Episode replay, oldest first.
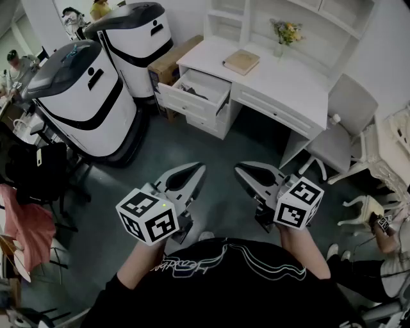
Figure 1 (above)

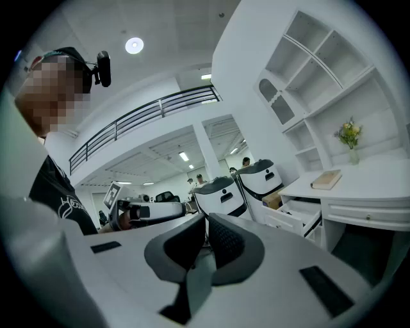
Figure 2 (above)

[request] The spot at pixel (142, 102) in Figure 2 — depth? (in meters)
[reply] Roughly 2.4 meters.
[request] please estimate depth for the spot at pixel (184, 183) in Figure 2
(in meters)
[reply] Roughly 5.3 meters.
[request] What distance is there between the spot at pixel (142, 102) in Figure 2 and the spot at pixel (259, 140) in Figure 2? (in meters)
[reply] Roughly 3.5 meters.
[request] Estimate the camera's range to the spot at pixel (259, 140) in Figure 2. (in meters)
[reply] Roughly 1.6 meters.
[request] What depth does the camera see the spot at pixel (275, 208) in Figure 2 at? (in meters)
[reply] Roughly 0.8 meters.
